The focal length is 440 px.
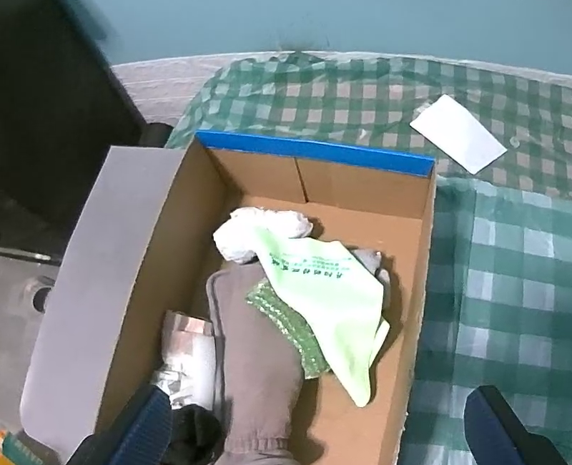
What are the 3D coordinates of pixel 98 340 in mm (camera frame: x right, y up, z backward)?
(-207, -113, -438)

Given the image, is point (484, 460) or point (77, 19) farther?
point (77, 19)

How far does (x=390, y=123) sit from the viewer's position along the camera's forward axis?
89.8cm

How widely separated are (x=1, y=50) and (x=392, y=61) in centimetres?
83.5

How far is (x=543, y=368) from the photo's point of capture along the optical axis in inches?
13.66

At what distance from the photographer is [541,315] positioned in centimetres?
36.9

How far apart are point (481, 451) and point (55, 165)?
1.040 metres

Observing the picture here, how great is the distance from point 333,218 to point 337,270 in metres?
0.087

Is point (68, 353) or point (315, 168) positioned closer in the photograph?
point (315, 168)

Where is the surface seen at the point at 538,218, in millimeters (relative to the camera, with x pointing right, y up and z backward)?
(268, 19, -411)

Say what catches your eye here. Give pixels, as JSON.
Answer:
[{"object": "blue-edged cardboard box", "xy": [394, 333]}]

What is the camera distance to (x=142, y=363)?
355 millimetres

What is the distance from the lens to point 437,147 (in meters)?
0.839

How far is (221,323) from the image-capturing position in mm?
396

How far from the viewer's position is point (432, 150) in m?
0.840

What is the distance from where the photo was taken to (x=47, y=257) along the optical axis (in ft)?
4.130

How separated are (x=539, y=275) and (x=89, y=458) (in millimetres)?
429

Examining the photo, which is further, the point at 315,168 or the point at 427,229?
the point at 315,168
